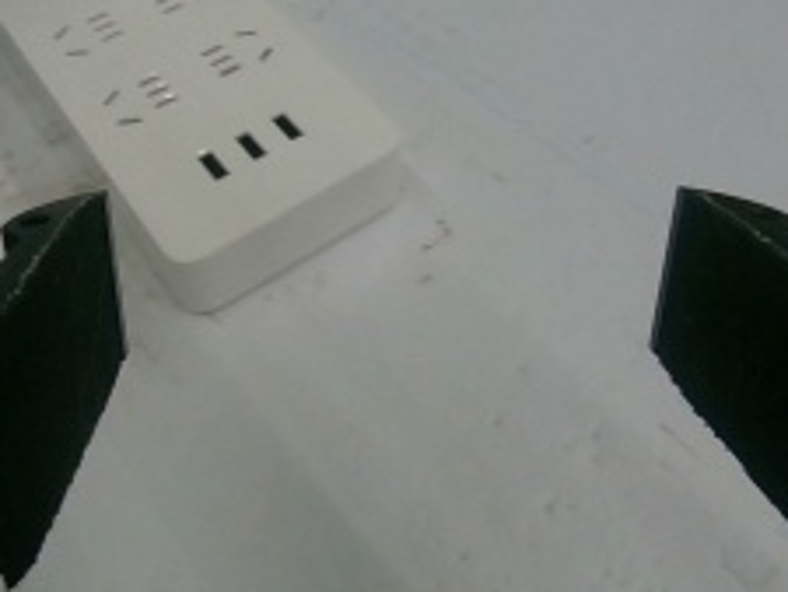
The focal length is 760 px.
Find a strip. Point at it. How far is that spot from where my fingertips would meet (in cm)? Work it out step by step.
Where the fingertips would meet: pixel (387, 338), depth ~ 11.2 cm
Strip: pixel (173, 78), depth ~ 26.0 cm
Ahead = object depth - fingertip depth = 26.0 - 11.2 = 14.8 cm
Right of the fingertips ~ -6.1 cm
Down from the fingertips ~ -7.8 cm
Total distance = sqrt(ahead**2 + right**2 + down**2) = sqrt(14.8**2 + (-6.1)**2 + (-7.8)**2) = 17.8 cm
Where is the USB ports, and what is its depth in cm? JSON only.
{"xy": [253, 145], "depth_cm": 24.1}
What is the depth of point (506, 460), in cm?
21.3
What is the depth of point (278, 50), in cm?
26.4
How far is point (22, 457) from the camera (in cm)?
8.3
